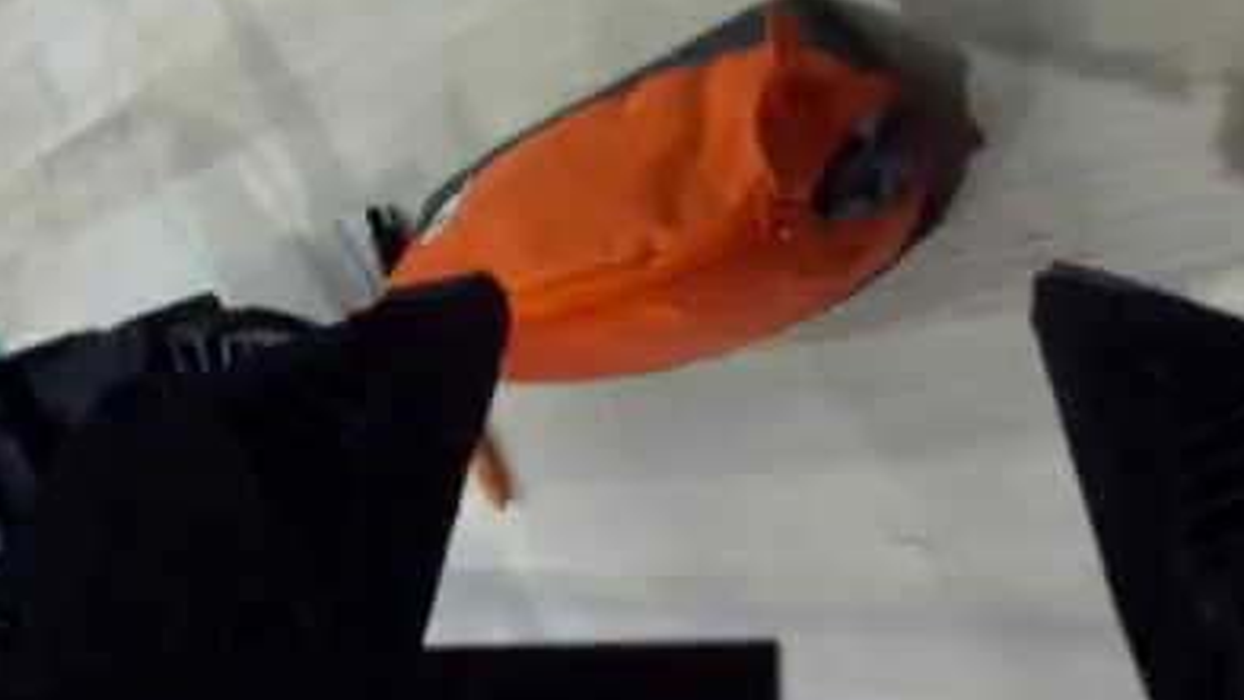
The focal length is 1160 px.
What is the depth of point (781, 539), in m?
0.419
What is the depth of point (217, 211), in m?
0.562
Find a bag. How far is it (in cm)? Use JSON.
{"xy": [695, 211], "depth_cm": 27.0}
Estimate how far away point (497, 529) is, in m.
0.532
